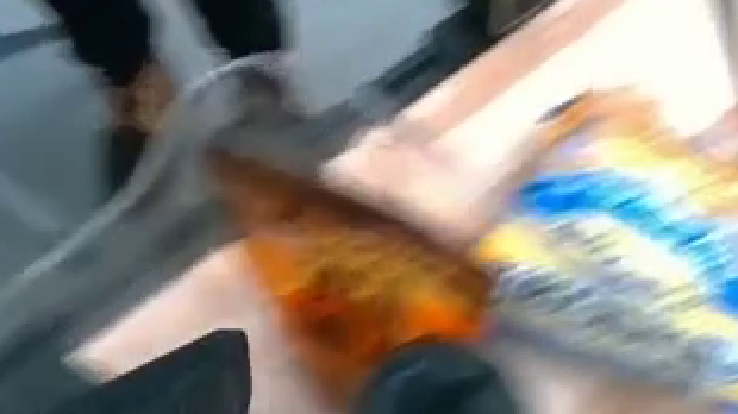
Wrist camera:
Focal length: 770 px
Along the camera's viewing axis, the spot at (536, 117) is 349 millimeters out.
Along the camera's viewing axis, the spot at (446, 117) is 347 millimeters out.
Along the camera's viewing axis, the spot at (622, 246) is 265 millimeters out.
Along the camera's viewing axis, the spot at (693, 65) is 367 millimeters out.
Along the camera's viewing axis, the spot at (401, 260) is 198 millimeters out.
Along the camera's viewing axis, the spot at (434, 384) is 178 millimeters out.
